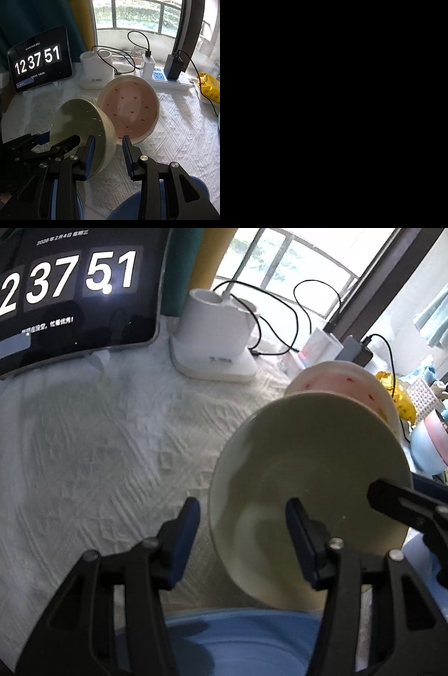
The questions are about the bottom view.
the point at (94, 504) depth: 11.7 cm
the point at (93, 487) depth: 12.2 cm
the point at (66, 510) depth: 10.7 cm
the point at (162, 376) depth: 19.2 cm
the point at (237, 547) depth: 10.0 cm
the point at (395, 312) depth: 126.0 cm
